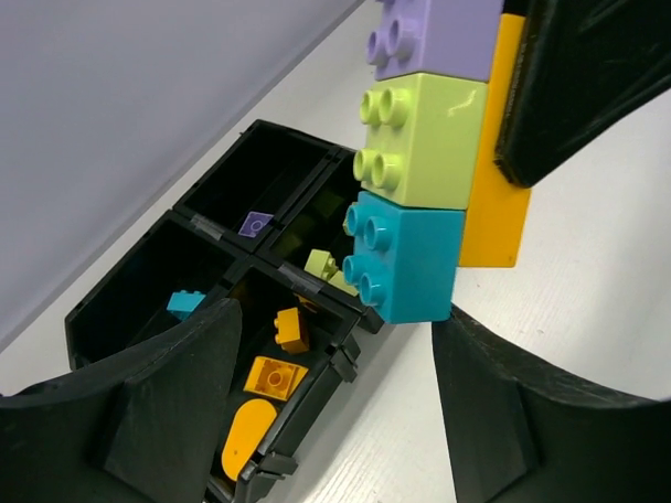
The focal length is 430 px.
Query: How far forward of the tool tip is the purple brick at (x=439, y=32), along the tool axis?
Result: 18 millimetres.
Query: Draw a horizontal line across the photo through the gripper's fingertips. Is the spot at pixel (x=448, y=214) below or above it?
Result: Above.
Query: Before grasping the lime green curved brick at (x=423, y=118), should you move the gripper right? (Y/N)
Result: Y.
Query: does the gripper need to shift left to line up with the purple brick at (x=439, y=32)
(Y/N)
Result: N.
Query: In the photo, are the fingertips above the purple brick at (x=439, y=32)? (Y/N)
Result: N.
